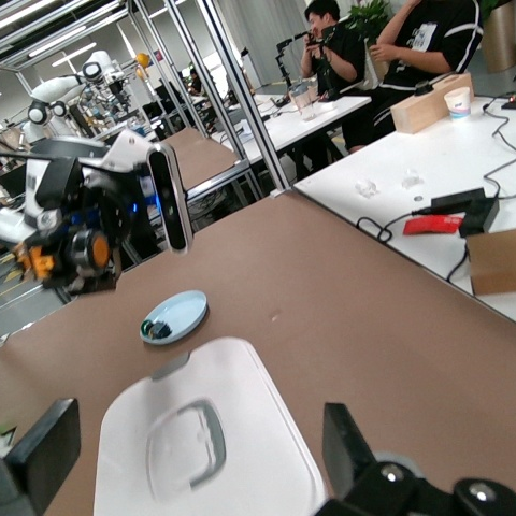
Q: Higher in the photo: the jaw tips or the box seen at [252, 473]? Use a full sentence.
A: In the photo, the jaw tips appear higher than the box seen at [252, 473].
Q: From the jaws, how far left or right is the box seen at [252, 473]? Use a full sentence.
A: Laterally, the box seen at [252, 473] lies away from the gripper tips by 31 millimetres to the right.
